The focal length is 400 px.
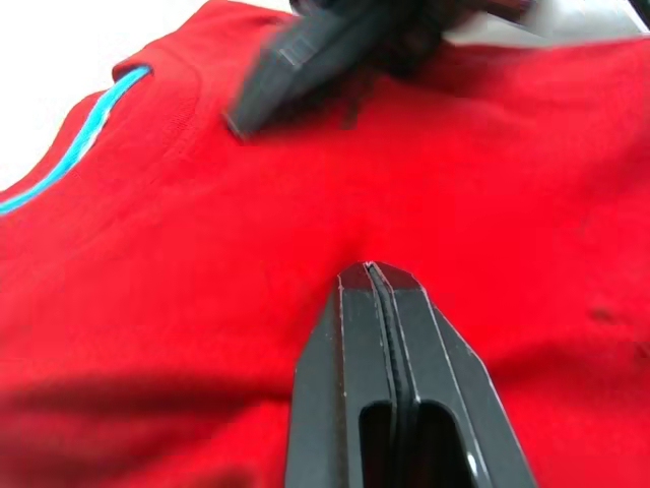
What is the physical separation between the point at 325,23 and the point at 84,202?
0.311ft

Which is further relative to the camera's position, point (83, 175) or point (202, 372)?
point (83, 175)

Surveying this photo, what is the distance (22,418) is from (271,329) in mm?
52

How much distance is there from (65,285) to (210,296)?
39mm

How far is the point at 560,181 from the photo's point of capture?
11.3cm

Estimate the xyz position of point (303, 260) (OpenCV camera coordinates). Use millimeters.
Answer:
(-6, 4, 100)

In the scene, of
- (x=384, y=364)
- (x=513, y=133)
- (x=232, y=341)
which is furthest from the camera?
(x=513, y=133)

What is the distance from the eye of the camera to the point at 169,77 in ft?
0.50

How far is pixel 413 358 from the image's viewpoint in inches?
2.46

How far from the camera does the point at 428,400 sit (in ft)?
0.18

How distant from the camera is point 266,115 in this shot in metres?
0.12

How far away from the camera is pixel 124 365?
0.08 meters

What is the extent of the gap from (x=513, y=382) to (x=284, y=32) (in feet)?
0.38

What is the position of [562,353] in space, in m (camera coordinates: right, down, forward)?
(0.048, 0.022, 0.080)

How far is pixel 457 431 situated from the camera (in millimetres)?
54

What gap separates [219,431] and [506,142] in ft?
0.37

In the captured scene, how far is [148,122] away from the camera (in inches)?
5.54

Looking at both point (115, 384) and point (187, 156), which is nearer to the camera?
point (115, 384)

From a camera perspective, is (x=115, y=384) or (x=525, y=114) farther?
(x=525, y=114)

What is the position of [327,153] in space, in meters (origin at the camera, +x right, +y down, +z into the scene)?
(0.001, -0.028, 0.125)

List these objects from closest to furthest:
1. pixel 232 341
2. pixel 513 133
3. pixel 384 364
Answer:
pixel 384 364
pixel 232 341
pixel 513 133

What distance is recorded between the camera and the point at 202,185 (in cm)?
12.0

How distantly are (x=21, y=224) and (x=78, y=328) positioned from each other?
57 mm
